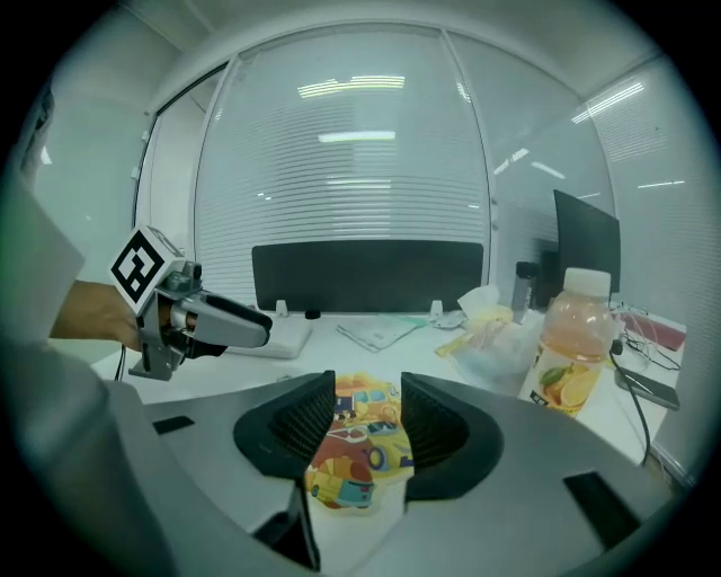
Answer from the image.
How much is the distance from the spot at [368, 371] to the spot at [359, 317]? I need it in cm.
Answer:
roughly 27.8 centimetres
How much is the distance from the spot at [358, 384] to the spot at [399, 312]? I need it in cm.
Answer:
roughly 34.6 centimetres
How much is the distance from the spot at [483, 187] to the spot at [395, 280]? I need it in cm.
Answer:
roughly 49.3 centimetres
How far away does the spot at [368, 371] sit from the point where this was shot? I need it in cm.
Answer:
roughly 29.4 centimetres
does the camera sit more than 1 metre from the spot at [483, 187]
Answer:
no
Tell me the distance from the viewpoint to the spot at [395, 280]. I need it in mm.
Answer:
roughly 544 millimetres
